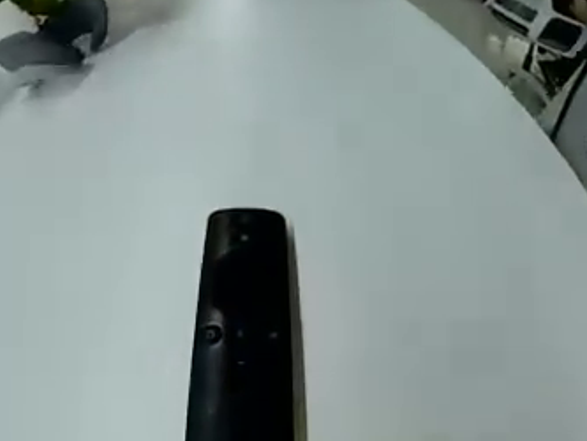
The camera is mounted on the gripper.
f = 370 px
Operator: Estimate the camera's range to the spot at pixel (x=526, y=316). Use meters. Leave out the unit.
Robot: 0.156
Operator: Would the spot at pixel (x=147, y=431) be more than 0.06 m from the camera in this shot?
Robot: Yes
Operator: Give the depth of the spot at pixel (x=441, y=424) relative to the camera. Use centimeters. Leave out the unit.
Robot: 12.5
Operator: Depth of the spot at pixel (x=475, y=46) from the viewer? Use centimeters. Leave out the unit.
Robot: 243.0
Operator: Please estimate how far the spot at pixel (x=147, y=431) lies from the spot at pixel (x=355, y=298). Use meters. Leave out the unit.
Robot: 0.107
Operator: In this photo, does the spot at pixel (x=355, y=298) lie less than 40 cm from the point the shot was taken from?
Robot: Yes
